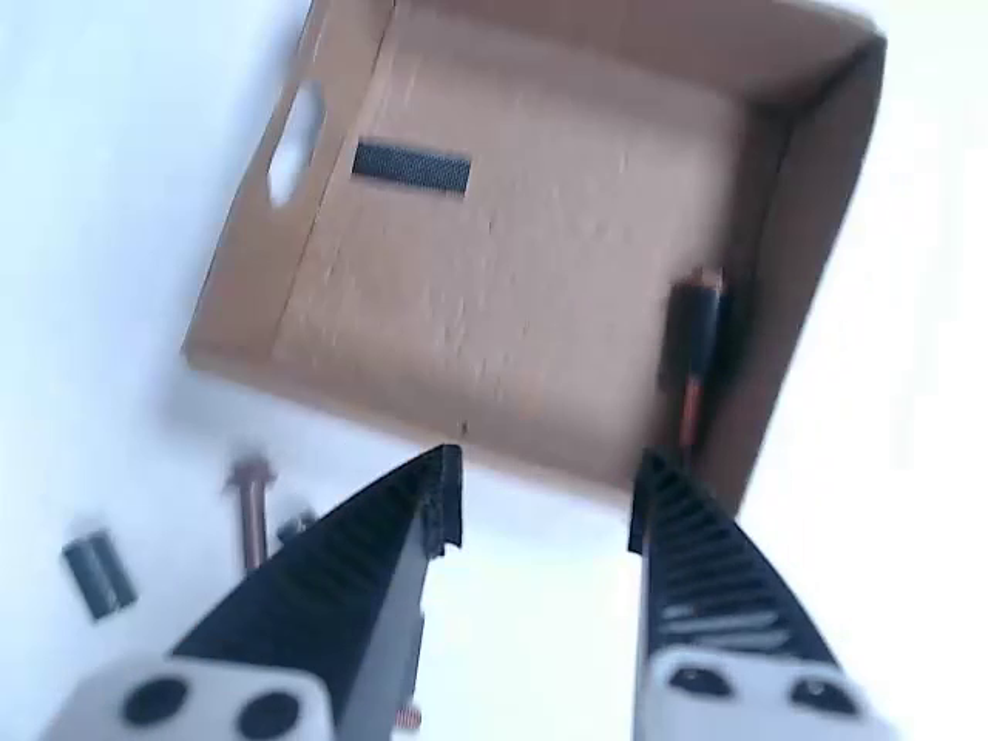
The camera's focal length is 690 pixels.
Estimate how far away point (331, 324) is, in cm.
28.7
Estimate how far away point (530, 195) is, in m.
0.29
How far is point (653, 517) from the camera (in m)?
0.11
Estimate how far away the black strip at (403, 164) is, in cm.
28.8
